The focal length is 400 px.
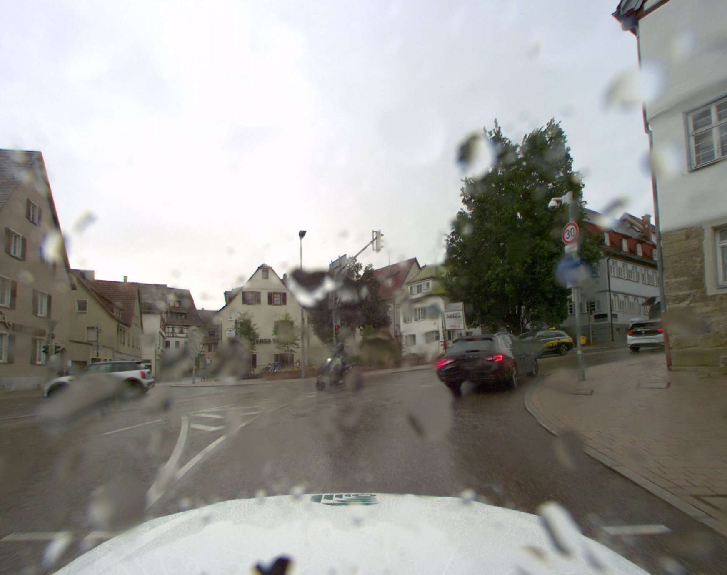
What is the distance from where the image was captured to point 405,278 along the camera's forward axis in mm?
64549

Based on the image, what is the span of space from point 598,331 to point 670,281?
27053 mm

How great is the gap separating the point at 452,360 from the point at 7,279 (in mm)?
26548

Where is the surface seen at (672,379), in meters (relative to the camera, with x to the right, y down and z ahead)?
(7.08, 2.13, 9.61)

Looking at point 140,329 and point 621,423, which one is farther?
point 140,329

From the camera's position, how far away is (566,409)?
7242mm

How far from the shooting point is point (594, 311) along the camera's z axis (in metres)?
35.9

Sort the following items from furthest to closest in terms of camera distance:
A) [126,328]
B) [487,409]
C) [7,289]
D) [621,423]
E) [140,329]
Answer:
[140,329], [126,328], [7,289], [487,409], [621,423]

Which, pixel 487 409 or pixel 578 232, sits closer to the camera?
pixel 487 409

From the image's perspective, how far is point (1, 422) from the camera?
8.65 meters

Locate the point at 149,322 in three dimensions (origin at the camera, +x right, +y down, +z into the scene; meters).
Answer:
(-30.30, 4.86, 54.99)

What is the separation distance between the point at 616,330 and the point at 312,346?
88.1 feet

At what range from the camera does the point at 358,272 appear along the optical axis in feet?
88.2

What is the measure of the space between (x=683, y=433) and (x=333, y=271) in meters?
18.6

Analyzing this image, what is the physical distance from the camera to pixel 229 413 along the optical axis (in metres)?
8.81

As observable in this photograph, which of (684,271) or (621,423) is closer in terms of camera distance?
(621,423)

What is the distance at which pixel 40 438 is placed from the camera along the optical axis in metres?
6.48

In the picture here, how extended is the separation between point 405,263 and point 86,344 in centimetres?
4657

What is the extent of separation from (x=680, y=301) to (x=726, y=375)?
236 centimetres

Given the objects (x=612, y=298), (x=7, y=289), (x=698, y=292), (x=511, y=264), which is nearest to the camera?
(x=698, y=292)

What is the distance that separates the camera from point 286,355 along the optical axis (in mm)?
37121

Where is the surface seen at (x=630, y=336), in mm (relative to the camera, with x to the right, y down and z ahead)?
(13050, 2480, 20616)

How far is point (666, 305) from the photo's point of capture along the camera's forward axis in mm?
11399
